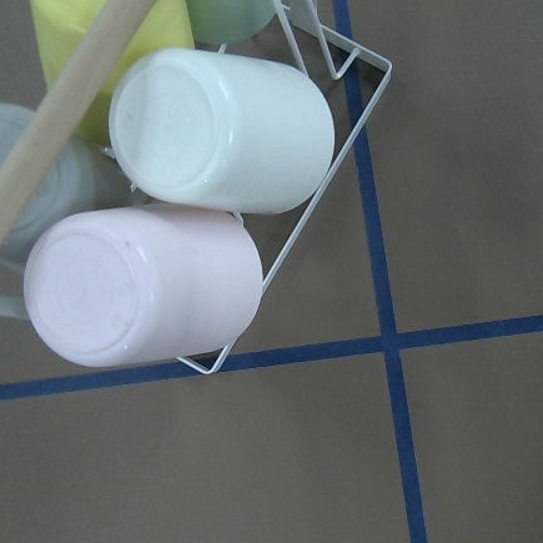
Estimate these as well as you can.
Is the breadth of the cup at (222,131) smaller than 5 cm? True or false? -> false
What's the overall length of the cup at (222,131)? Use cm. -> It comes to about 10.0 cm.
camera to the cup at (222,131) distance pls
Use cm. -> The cup at (222,131) sits about 21.2 cm away.
